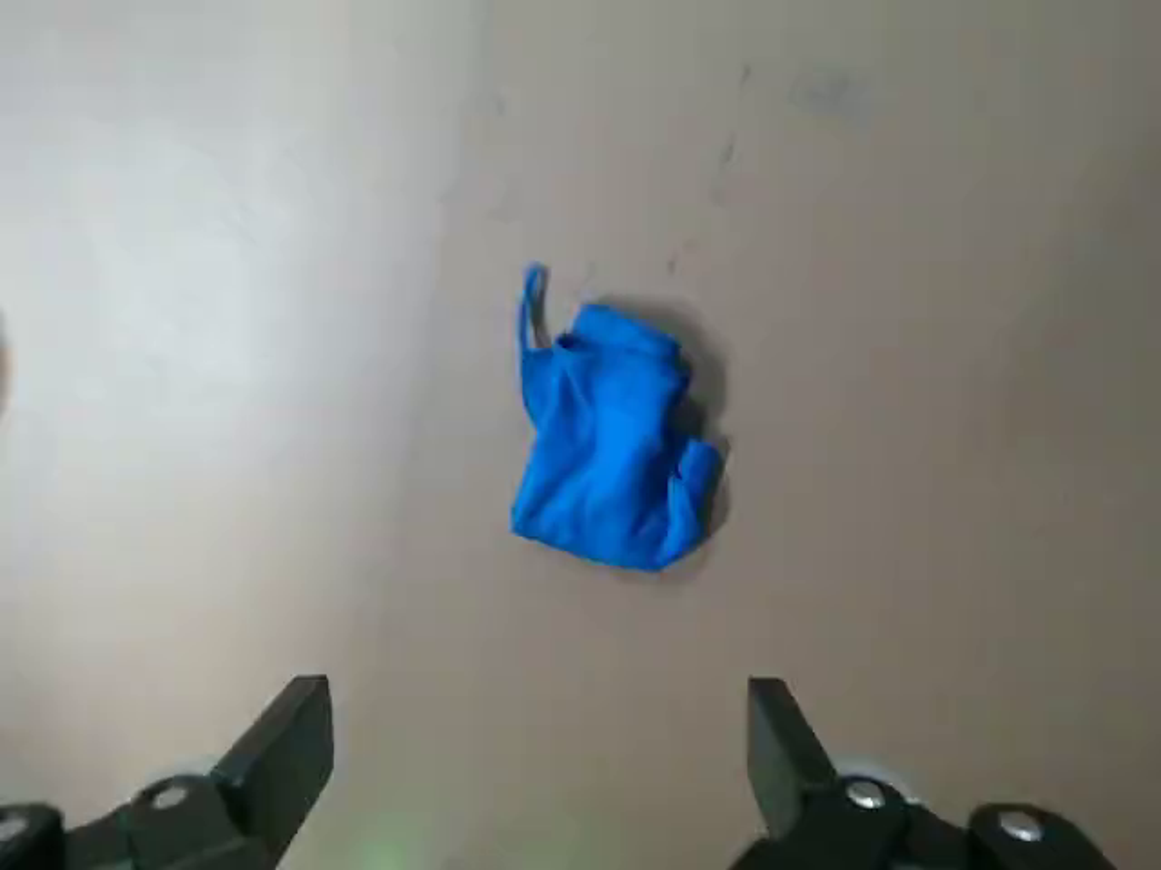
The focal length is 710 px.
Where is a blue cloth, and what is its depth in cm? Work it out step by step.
Pixel: (614, 488)
Endpoints: (613, 565), (621, 313)
Apparent size = √((621 − 613)² + (565 − 313)²) = 252 px
Real size ≈ 14.4 cm
Distance = focal length × real size ÷ apparent size = 710 × 14.4 ÷ 252 = 40.6 cm
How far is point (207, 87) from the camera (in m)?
0.37
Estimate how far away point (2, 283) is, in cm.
42.1
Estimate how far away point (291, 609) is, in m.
0.48
